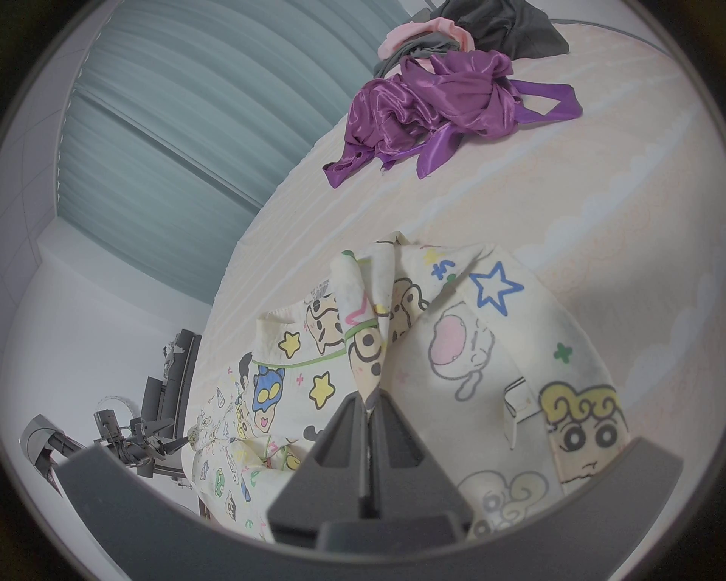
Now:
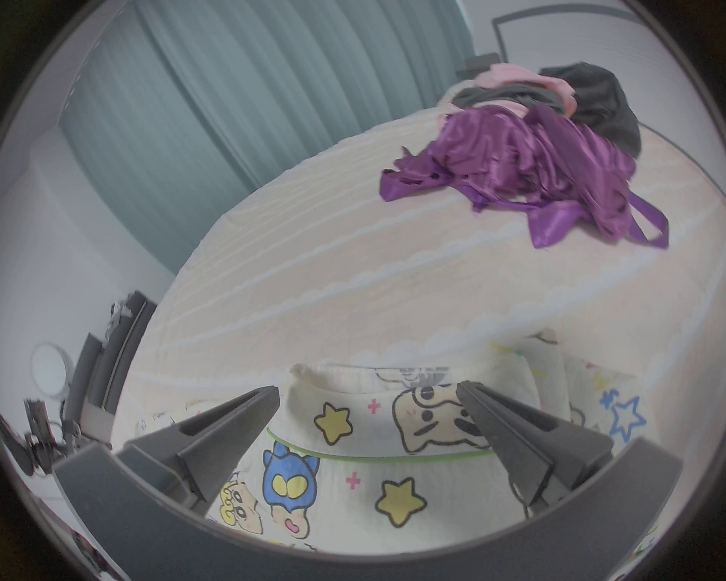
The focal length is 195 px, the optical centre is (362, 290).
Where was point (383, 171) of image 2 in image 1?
[324, 167]
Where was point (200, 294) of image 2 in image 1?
[231, 306]
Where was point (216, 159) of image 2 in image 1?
[215, 195]
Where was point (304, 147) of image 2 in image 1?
[288, 159]
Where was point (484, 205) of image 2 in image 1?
[392, 162]
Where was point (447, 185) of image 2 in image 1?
[372, 157]
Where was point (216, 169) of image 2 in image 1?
[219, 204]
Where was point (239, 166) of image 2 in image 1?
[238, 195]
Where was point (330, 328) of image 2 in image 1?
[298, 287]
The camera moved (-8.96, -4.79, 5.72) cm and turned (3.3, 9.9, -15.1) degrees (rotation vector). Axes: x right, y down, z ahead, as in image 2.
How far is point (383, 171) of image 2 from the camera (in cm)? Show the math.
Match in image 1: (324, 167)
Lens distortion: too large to triangulate
Depth by eye ≈ 24.3 cm
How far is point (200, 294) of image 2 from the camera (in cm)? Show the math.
Match in image 1: (231, 306)
Lens distortion: too large to triangulate
Depth by eye ≈ 37.3 cm
